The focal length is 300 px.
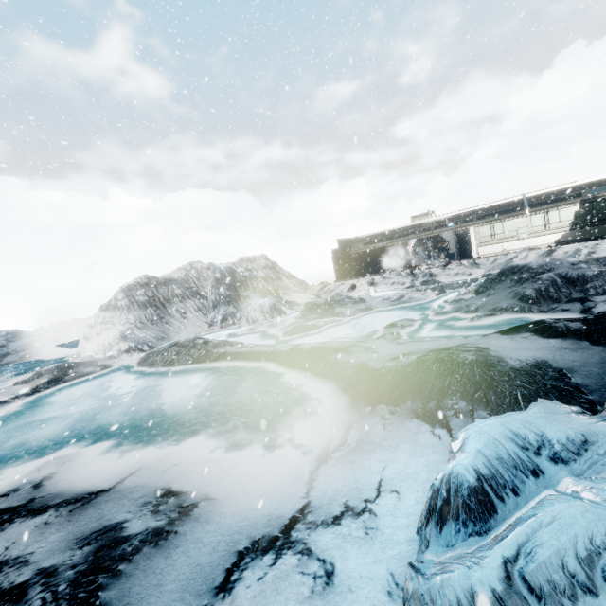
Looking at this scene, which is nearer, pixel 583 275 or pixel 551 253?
pixel 583 275

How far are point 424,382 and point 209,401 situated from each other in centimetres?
624

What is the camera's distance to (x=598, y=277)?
1023 centimetres

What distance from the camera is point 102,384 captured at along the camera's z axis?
1365cm

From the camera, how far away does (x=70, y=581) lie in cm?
314

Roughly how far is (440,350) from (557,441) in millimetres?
3673

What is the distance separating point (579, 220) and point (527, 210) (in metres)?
3.30

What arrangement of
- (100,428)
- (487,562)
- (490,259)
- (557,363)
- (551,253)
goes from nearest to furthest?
(487,562) < (557,363) < (100,428) < (551,253) < (490,259)

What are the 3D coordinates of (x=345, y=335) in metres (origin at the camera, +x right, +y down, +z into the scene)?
(1.89, 1.47, 13.61)

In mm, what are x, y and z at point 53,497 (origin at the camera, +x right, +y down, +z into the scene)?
(-4297, 3351, 5219)

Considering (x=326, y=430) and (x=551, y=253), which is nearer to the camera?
(x=326, y=430)

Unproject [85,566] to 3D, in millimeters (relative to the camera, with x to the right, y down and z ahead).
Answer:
(-2399, 2912, 3346)

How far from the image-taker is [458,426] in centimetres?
469

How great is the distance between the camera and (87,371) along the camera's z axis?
1530 centimetres

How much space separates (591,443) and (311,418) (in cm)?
453

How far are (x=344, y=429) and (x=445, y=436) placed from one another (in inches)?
70.3

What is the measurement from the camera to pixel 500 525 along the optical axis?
2746 mm

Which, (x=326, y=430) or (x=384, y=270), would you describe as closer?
(x=326, y=430)

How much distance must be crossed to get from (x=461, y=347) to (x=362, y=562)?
5.34m

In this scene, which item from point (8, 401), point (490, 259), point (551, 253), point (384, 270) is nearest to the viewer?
point (8, 401)

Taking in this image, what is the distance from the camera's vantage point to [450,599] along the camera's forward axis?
7.11ft

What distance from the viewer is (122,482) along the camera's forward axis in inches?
210

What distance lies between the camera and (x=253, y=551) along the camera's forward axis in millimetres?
3324
